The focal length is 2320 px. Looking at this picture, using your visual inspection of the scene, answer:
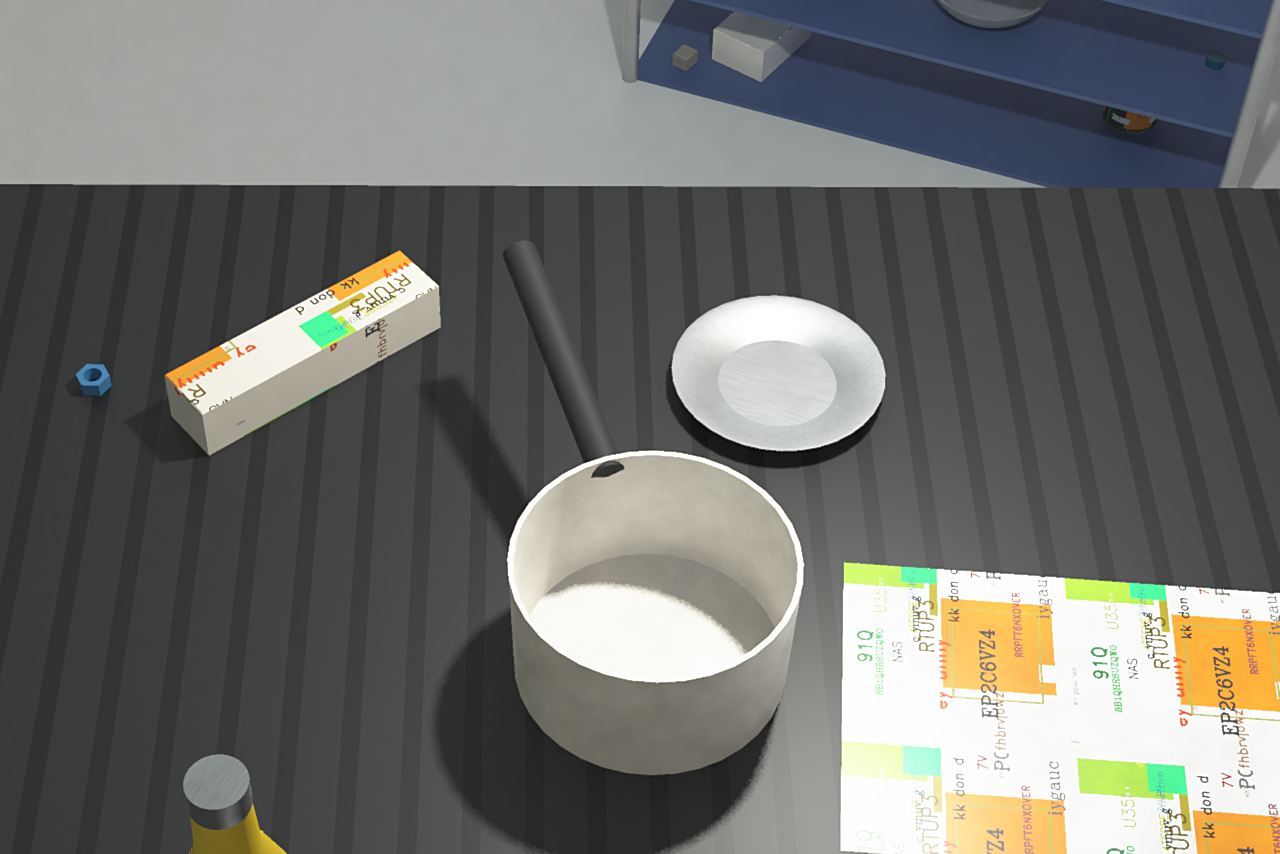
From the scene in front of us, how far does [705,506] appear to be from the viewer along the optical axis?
1410 mm

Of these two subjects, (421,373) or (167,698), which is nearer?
(167,698)

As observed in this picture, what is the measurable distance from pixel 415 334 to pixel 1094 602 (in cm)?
48.5

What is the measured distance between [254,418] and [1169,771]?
0.617m

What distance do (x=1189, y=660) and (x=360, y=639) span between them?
0.505 meters

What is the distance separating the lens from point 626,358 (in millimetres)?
1571

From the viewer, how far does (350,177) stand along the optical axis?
273.7 centimetres

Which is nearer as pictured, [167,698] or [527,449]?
[167,698]

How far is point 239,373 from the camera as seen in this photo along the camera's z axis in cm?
149.6

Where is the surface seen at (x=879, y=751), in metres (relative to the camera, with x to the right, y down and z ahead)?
(0.141, 0.191, 1.362)

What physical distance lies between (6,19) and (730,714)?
1929mm

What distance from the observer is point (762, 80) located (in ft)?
9.406

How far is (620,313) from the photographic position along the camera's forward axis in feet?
5.250

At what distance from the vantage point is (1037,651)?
1415 mm

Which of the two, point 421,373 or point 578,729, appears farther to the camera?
point 421,373

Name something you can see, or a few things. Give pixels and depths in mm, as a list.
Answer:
- nut (93,374): 1541 mm
- plate (778,373): 1561 mm

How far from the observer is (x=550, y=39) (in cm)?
292.1

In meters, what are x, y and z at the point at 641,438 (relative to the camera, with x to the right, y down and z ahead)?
(0.001, 0.008, 1.523)
